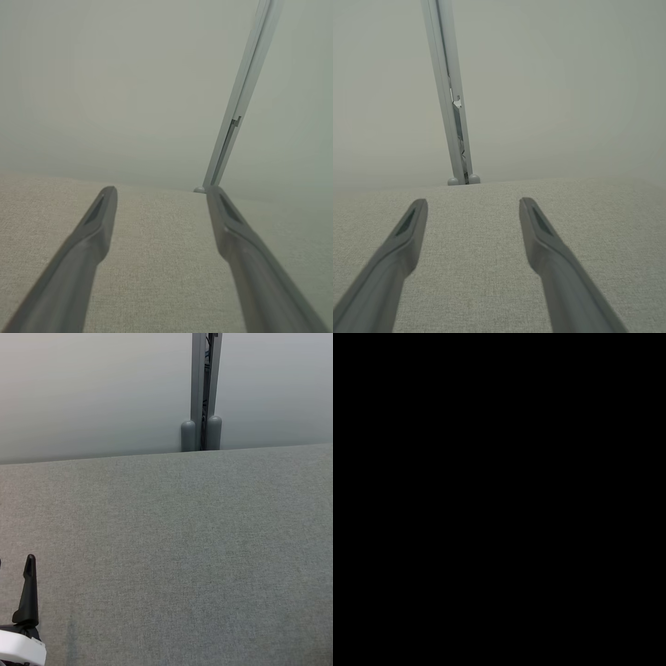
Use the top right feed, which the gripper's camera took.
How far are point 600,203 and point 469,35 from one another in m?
0.542

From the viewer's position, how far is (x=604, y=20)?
25.23 inches

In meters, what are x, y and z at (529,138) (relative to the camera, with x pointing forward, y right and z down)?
(0.760, 0.091, -0.090)

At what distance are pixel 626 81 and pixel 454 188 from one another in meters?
0.581

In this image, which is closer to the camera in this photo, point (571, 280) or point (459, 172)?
point (571, 280)

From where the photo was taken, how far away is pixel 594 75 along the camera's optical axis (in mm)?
693

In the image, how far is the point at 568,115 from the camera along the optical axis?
0.736 meters

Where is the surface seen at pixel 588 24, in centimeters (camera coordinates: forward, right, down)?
(64.3, 22.8, -36.7)

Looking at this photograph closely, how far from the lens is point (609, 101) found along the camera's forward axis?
724 millimetres

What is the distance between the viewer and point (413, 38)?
61.9cm

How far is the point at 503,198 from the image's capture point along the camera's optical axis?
0.416 metres

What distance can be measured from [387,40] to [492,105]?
1.129 feet

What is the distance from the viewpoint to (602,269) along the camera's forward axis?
266mm

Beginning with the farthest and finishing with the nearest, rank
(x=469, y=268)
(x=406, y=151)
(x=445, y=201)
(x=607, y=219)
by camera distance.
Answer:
(x=406, y=151) > (x=445, y=201) > (x=607, y=219) > (x=469, y=268)

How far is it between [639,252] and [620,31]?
1.971ft

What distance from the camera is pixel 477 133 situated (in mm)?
748

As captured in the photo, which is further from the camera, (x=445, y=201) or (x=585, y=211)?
(x=445, y=201)

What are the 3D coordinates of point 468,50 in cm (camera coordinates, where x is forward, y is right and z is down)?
(65.1, -8.9, -32.3)

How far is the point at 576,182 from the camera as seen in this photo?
467 mm

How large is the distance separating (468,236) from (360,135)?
0.603 meters

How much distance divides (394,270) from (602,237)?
1.008 ft

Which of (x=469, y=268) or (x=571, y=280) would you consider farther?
(x=469, y=268)

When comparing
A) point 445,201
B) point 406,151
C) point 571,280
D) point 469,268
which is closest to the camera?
point 571,280
